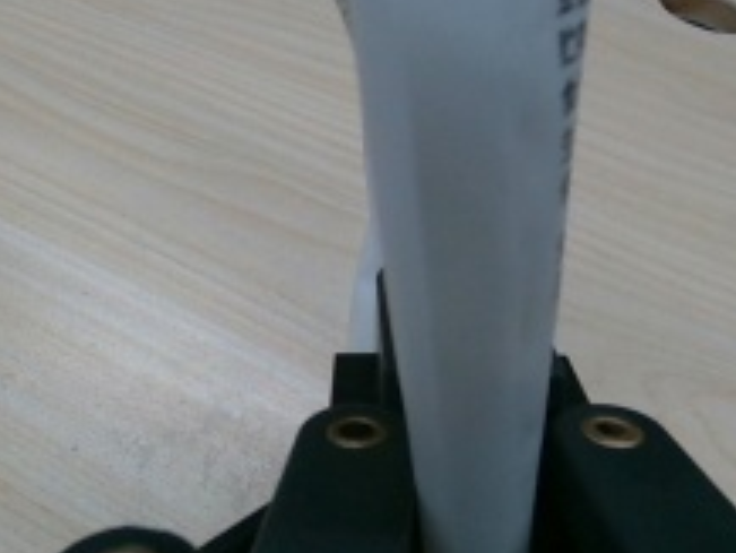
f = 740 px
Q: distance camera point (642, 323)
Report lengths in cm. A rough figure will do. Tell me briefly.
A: That's 22 cm.
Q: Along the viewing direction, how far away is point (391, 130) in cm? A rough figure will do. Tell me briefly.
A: Depth: 5 cm.
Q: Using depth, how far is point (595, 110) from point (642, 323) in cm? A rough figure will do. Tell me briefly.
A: I get 11 cm.
